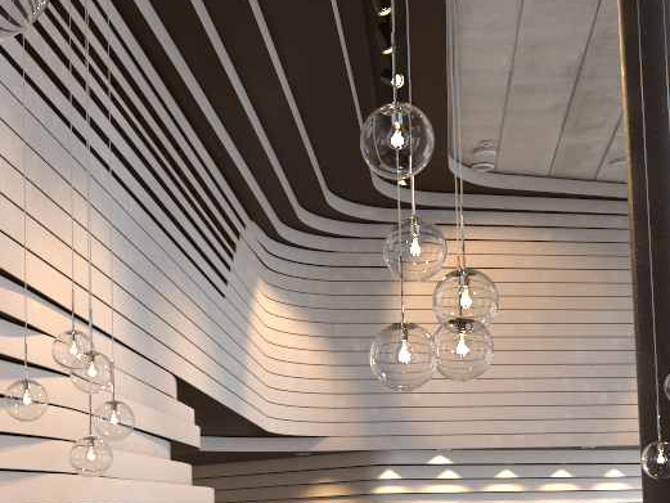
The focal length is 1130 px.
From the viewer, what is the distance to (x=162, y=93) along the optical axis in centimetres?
926

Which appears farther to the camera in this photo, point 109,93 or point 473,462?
point 473,462

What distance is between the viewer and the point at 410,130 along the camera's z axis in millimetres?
2583

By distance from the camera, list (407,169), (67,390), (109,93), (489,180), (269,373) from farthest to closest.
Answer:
(489,180), (269,373), (109,93), (67,390), (407,169)

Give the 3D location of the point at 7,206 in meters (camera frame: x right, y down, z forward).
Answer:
(-1.55, -0.20, 5.57)

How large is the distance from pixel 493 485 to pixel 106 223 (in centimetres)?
904

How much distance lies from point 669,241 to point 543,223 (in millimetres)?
8445

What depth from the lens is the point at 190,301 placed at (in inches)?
374

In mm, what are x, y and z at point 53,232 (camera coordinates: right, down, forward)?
(-1494, -92, 6201)

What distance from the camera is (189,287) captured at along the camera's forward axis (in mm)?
9482

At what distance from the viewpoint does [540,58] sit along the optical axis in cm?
1136

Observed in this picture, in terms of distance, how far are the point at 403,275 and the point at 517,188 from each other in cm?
1186

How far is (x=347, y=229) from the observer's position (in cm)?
1456

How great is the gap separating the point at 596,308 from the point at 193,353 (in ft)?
23.4

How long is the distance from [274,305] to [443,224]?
2.54 m

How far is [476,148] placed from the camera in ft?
45.2

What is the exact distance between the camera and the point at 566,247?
49.3 ft

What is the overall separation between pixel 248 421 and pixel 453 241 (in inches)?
163

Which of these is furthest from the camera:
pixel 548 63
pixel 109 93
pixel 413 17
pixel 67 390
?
pixel 548 63

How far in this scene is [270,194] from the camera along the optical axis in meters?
12.9

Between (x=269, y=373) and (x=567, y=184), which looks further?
(x=567, y=184)

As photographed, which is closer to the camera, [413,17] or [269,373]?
[413,17]

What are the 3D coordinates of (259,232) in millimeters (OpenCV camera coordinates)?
(-872, -208, 13376)
